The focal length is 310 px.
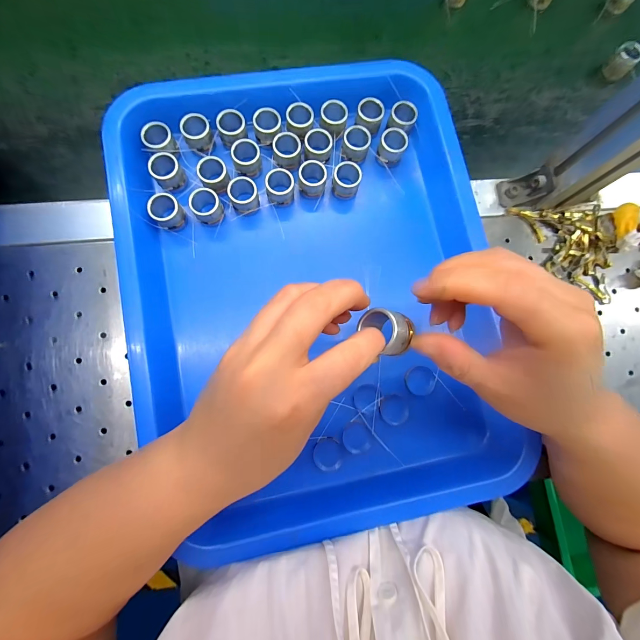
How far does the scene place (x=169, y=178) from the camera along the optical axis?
0.27m

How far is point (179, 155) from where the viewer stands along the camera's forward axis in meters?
0.28

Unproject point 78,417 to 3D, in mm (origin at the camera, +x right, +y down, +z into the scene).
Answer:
(-200, 80, 255)

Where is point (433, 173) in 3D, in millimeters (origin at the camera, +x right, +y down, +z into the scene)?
(106, -137, 289)

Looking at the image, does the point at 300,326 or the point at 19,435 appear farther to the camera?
the point at 19,435

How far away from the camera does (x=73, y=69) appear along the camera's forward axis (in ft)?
1.01

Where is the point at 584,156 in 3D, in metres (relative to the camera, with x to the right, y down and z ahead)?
(0.217, -0.134, 0.252)

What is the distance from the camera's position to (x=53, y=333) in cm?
25.9

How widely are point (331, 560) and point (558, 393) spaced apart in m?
0.16

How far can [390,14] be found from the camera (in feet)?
1.12

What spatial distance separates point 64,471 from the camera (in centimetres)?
24.7

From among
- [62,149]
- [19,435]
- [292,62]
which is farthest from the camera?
[292,62]

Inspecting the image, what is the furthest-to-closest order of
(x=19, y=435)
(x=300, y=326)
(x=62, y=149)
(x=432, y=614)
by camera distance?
(x=62, y=149) > (x=19, y=435) > (x=432, y=614) > (x=300, y=326)

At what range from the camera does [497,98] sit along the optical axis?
0.33 meters

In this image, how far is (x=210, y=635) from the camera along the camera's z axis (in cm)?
17.0

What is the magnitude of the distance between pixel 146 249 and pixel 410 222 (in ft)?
0.78

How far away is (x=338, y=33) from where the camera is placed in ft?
1.09

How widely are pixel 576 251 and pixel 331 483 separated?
12.53 inches

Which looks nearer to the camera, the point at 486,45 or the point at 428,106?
the point at 428,106

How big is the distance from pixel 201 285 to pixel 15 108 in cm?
25.1

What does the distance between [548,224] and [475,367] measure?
24.7 cm

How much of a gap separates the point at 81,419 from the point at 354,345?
0.822 feet
